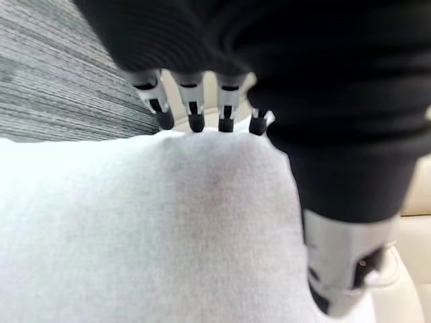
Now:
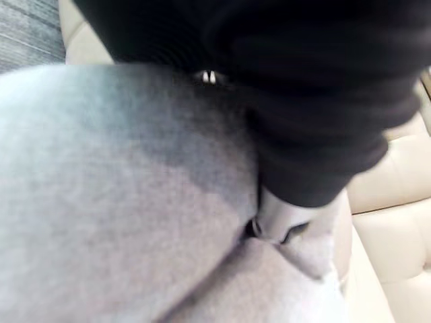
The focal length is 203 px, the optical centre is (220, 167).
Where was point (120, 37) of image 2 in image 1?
on the gripper
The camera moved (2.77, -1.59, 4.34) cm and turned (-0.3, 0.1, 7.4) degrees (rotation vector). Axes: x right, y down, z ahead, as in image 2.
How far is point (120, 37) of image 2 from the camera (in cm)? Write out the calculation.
In image 1: it moves with the camera, so can't triangulate
Depth by eye: about 6.0 cm
